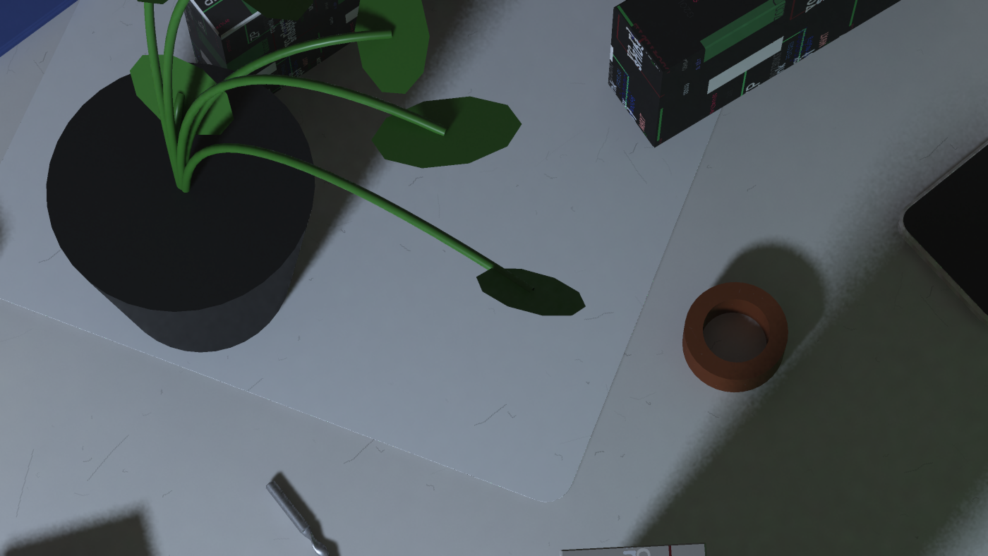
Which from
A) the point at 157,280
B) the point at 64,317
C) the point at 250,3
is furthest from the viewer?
the point at 64,317

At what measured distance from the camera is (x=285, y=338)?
1438 mm

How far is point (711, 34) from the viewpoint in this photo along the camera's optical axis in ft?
4.574

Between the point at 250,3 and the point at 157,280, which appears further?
the point at 157,280

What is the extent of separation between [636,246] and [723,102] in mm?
86

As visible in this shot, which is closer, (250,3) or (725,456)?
(250,3)

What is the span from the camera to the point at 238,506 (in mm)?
1410

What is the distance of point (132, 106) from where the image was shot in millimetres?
1361

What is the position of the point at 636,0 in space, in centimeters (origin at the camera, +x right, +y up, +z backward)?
(6.7, 13.1, -140.1)

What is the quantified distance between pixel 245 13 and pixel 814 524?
14.18 inches

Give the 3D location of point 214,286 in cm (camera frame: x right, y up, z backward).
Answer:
(-12.5, -0.4, -133.1)

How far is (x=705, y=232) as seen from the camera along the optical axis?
1456 millimetres

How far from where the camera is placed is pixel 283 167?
53.17 inches

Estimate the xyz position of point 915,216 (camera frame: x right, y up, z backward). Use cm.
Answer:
(20.6, 3.0, -145.0)

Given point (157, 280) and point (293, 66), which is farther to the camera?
point (293, 66)

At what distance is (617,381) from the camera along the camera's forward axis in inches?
56.30

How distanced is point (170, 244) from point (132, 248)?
0.056 feet

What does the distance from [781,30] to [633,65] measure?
0.244ft

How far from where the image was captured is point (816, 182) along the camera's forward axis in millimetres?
1465

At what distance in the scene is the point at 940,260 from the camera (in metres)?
1.442

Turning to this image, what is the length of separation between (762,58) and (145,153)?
0.310 meters

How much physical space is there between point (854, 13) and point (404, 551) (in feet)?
1.143

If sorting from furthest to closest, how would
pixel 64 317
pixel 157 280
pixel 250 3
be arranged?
pixel 64 317 > pixel 157 280 > pixel 250 3
